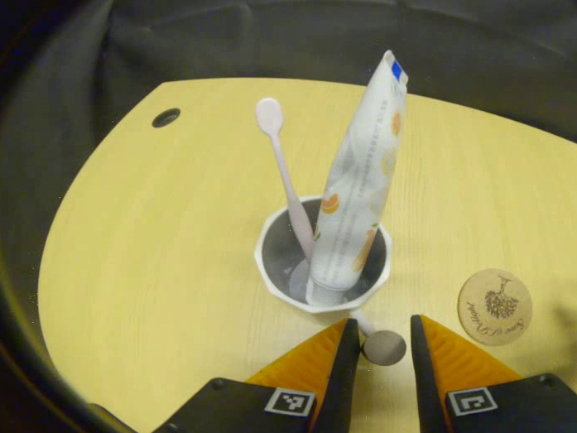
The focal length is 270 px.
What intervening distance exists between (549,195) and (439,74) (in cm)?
34.6

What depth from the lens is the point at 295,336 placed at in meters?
0.226

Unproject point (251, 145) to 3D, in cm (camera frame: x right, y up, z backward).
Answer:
(-6.0, 11.6, -38.0)

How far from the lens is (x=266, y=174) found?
1.125ft

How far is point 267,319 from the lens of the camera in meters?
0.239

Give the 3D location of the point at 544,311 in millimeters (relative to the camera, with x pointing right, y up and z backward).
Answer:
(275, -134, -176)

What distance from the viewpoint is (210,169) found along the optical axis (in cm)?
36.2

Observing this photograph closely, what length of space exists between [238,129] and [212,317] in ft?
1.023

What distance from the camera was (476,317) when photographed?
0.638ft

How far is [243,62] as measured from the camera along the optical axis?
539 mm

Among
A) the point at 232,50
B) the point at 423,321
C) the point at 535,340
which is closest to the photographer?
the point at 423,321

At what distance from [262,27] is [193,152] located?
0.367 meters

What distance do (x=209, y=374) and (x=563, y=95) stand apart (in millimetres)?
802

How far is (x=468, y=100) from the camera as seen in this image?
0.407m

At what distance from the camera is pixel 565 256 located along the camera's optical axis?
0.666 ft

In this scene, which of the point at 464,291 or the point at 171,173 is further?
the point at 171,173

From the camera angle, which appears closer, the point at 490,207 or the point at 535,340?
the point at 535,340

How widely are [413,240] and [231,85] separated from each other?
508 millimetres

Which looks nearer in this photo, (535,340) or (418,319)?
(418,319)

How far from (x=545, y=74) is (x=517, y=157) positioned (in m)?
0.253

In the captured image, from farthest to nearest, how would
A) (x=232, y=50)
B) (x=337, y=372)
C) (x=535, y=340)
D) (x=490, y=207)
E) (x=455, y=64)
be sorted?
(x=232, y=50) > (x=455, y=64) > (x=490, y=207) > (x=535, y=340) > (x=337, y=372)

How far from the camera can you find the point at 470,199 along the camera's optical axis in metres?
0.279

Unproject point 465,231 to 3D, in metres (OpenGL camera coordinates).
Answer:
(0.202, -0.021, -0.256)
